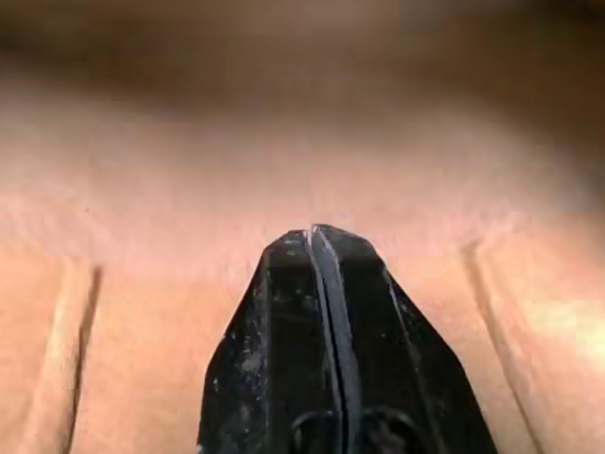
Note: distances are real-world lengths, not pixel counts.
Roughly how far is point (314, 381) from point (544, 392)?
55mm

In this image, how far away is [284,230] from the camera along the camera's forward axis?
13.3 cm

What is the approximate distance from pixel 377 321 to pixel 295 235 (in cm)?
2.3

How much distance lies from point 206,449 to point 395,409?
0.021 m

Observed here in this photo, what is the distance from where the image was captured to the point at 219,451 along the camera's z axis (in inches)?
2.36

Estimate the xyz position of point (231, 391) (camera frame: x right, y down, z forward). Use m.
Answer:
(-0.008, 0.019, 0.065)

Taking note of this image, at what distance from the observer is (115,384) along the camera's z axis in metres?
0.100

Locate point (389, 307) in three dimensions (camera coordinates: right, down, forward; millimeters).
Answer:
(11, 10, 73)

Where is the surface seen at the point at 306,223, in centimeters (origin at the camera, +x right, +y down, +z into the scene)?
(0.1, -0.1, 13.4)

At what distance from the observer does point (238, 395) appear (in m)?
0.064

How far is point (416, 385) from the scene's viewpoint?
64mm

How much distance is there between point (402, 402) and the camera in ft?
0.205

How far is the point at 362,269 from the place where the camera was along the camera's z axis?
0.078 meters

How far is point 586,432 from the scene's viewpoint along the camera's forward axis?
9.5cm

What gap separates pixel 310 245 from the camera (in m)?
0.085
